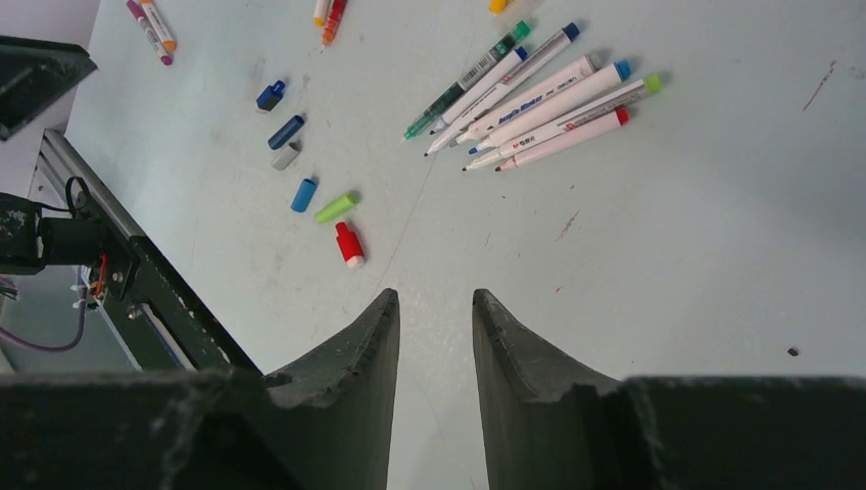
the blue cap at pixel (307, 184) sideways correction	11.4cm to the left.
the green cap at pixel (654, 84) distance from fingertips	19.2cm.
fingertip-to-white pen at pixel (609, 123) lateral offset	10.3cm to the right.
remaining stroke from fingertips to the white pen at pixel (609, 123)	14.0cm.
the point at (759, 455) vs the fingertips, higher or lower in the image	Lower.
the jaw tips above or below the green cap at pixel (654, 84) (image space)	Below.
